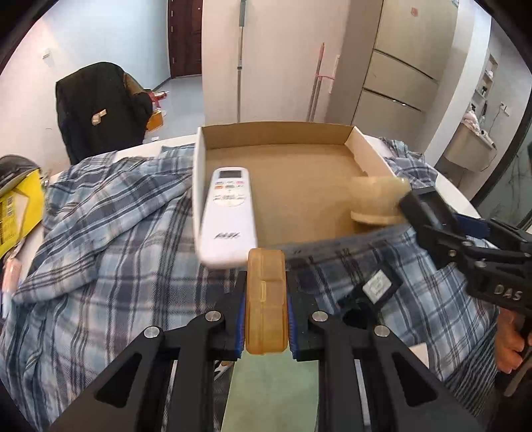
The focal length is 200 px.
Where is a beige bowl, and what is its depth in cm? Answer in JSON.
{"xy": [375, 198], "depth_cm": 17.5}
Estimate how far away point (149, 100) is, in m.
0.919
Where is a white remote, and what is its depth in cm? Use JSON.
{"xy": [228, 236], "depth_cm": 14.1}
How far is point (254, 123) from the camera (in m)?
0.251
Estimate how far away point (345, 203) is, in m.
0.237
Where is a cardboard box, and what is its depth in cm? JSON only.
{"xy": [302, 167], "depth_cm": 26.5}
